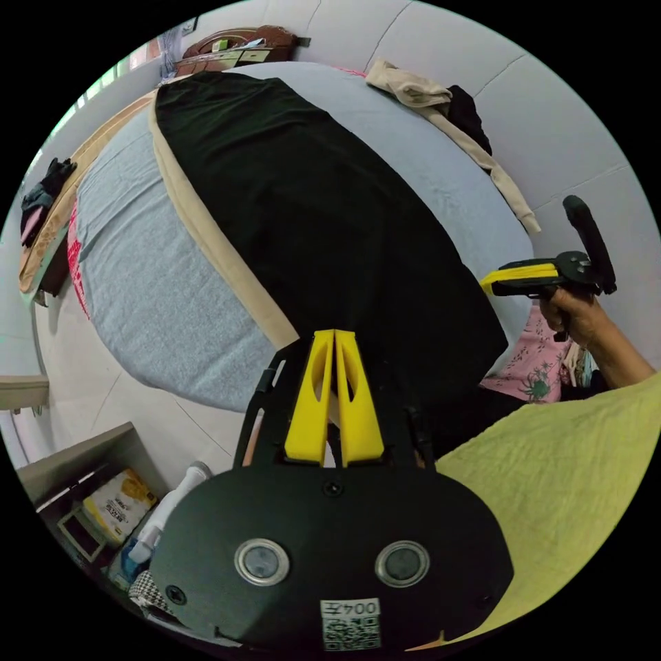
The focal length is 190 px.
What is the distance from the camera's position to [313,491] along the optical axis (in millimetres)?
44

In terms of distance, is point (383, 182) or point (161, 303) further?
point (383, 182)

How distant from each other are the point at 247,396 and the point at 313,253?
164mm

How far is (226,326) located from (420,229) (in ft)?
0.920

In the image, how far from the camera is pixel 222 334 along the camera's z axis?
0.577 feet

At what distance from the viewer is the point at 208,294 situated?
0.175m

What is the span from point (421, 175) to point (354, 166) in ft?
0.513

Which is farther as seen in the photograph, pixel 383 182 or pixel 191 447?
pixel 191 447

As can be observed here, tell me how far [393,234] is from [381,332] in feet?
0.436

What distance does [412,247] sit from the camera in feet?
0.759

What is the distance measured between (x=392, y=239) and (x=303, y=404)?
0.229 meters

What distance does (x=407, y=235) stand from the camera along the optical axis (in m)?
0.232

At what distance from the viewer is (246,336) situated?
18.1 centimetres

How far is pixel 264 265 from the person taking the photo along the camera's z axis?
0.183 metres

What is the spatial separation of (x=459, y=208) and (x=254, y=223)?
38.2 cm

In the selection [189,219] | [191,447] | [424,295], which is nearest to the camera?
[189,219]

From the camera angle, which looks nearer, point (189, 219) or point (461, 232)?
point (189, 219)

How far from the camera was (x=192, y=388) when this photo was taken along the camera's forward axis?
0.541 ft

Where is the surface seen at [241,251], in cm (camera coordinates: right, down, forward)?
(-9.7, -8.8, 17.7)

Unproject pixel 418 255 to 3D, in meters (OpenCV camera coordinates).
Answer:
(0.113, -0.108, 0.232)

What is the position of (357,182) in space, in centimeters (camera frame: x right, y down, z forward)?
(3.3, -22.1, 22.4)

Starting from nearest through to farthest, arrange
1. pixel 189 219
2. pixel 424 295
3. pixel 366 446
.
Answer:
pixel 366 446
pixel 189 219
pixel 424 295

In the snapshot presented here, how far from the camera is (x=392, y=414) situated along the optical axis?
7.3cm
